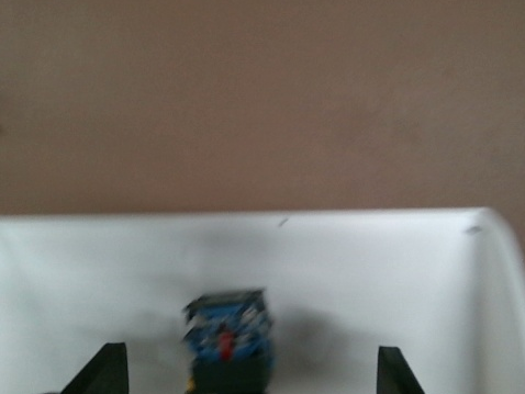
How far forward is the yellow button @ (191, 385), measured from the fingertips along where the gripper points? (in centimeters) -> 6.1 cm.
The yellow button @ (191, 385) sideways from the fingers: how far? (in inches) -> 1.5 in left.
